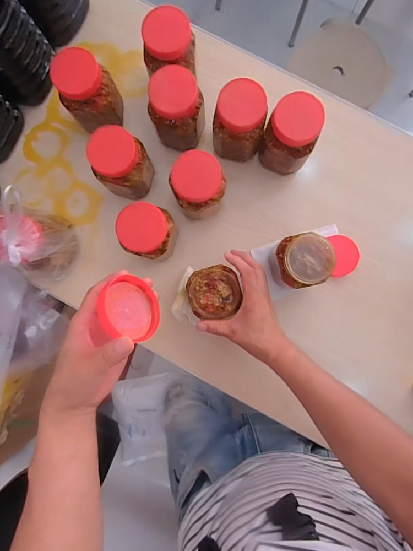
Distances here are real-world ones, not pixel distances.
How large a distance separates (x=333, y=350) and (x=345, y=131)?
14.68 inches

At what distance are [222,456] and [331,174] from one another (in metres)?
0.523

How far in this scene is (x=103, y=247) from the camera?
22.05 inches

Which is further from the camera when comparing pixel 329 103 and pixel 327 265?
pixel 329 103

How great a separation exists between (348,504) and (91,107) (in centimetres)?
63.9

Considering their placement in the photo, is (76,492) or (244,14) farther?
(244,14)

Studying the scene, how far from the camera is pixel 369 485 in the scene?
1.105ft

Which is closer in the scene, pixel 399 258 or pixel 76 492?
pixel 76 492

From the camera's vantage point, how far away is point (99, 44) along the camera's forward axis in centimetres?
56.4

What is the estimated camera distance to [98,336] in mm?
339

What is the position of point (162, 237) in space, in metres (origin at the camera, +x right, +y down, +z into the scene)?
(-0.062, -0.054, 0.449)

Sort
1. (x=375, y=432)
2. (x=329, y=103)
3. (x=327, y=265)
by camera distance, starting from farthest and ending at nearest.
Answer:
(x=329, y=103) > (x=327, y=265) > (x=375, y=432)

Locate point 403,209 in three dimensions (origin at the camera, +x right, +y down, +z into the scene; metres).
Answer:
(0.333, -0.112, 0.538)

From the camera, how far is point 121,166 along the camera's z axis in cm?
45.0

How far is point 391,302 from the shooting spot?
21.77 inches

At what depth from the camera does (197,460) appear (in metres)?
0.552

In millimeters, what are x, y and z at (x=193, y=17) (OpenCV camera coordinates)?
(-51, -1026, 1266)

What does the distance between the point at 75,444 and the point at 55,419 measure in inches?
1.30

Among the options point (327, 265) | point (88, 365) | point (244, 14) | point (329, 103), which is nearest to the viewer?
point (88, 365)

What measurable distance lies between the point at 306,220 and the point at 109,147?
0.340 m

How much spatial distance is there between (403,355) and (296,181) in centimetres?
36.3

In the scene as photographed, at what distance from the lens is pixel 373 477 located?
0.332 metres

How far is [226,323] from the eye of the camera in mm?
438
